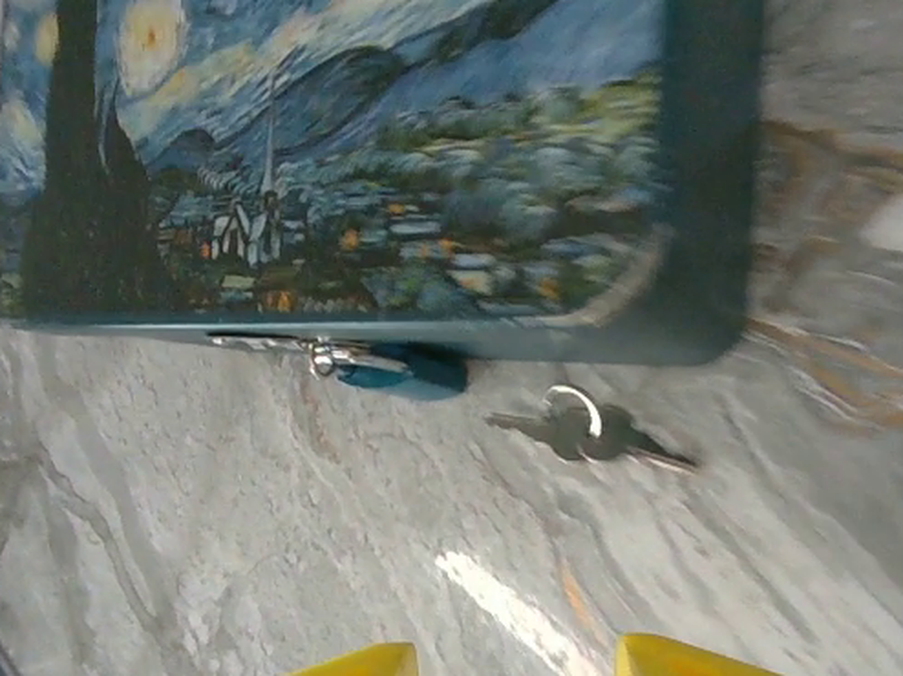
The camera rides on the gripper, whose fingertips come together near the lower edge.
* **fingertips to the blue padlock:** 93 mm
* **gripper-frame offset to the painted box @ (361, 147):** left by 25 mm / up by 60 mm / forward by 56 mm
* **the key horizontal side vs hand:** right
* **fingertip plane to the key:** 87 mm
